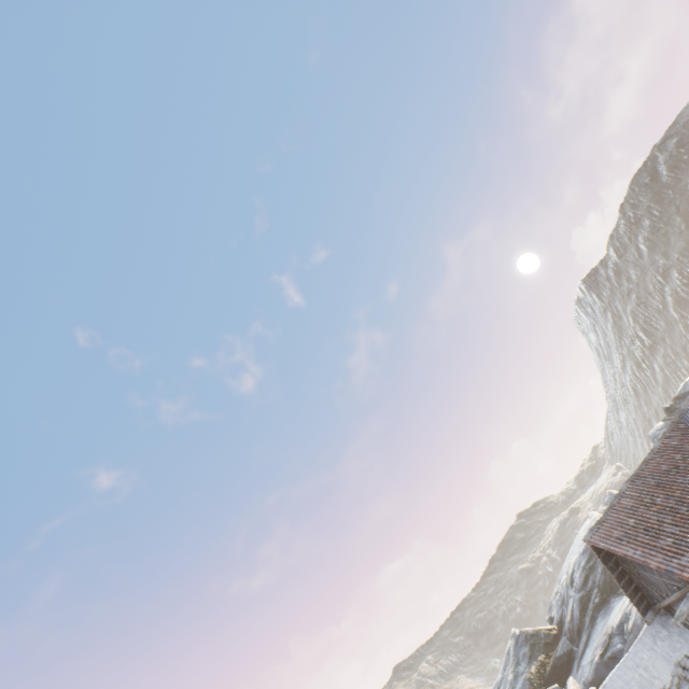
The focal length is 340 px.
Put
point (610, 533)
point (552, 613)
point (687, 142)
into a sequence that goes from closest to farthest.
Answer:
point (610, 533)
point (552, 613)
point (687, 142)

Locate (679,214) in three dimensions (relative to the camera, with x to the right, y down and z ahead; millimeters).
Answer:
(76658, -29654, 78750)

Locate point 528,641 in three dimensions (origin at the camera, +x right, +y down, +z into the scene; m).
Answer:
(14.51, 23.45, 27.23)

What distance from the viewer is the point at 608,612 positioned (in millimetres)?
23172

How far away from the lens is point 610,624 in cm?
2112

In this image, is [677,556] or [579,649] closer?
[677,556]

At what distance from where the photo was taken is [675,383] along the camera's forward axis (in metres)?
79.6

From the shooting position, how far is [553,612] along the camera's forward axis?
1216 inches

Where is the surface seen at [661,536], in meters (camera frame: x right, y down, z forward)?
(11.48, 6.96, 12.47)

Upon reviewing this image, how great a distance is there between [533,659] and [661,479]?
70.4 feet

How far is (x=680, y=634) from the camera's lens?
1396 cm

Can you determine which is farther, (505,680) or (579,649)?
(505,680)

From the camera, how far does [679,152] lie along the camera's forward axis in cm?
7931

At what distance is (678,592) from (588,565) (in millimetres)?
18058

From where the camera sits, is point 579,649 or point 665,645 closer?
point 665,645

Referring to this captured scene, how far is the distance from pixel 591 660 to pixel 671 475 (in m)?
15.7

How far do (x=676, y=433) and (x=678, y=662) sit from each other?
903cm

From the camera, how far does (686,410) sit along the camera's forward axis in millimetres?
15852

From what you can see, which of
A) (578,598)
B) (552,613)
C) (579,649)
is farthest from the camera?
(552,613)

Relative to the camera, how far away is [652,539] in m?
12.5

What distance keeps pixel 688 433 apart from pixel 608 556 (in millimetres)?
6702

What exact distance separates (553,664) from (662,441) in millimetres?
20278

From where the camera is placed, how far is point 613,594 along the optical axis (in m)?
24.2
